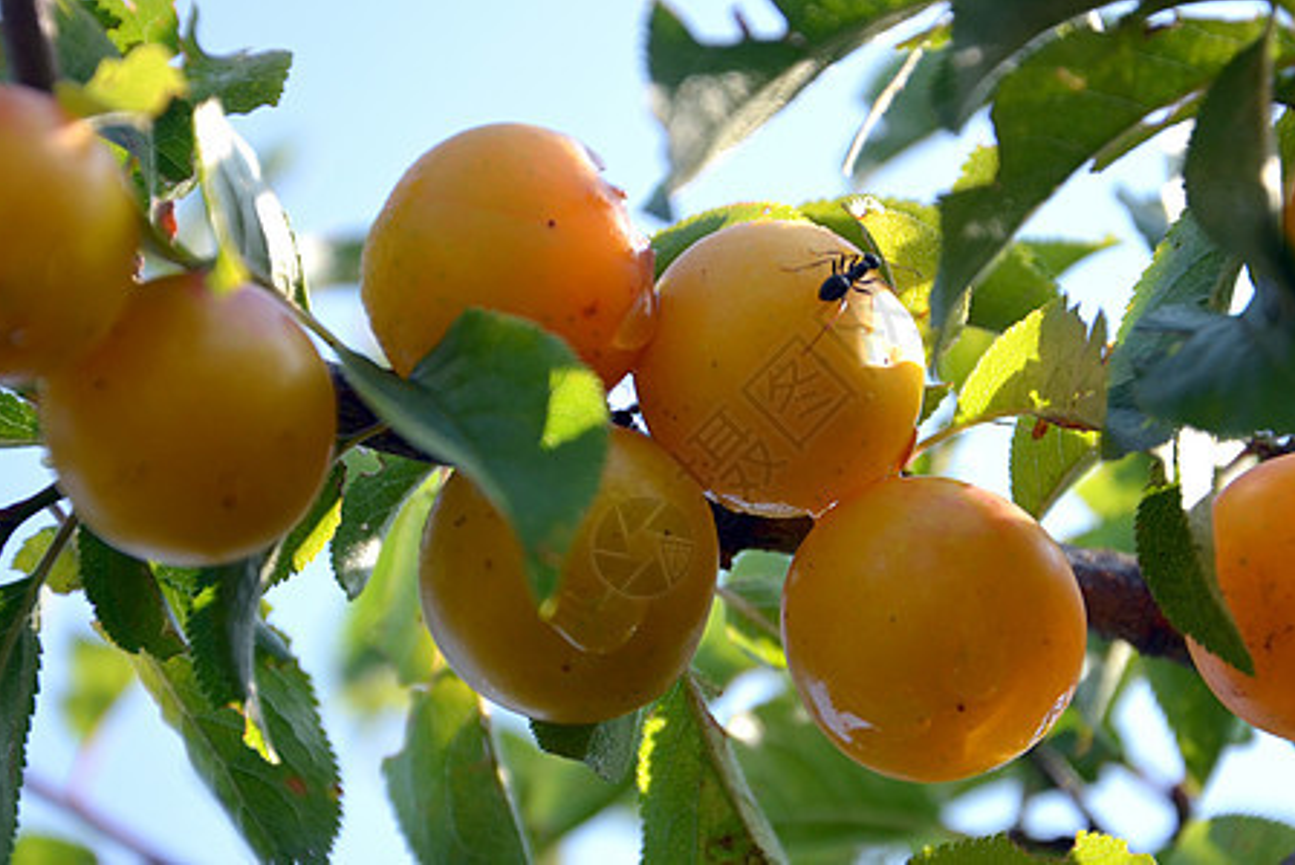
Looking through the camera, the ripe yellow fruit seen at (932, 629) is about 0.252 metres away.
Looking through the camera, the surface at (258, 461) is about 0.226 metres away.
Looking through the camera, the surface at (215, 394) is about 0.224 metres away.
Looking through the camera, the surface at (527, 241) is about 0.252 metres away.
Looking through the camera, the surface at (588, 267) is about 0.254 metres away.
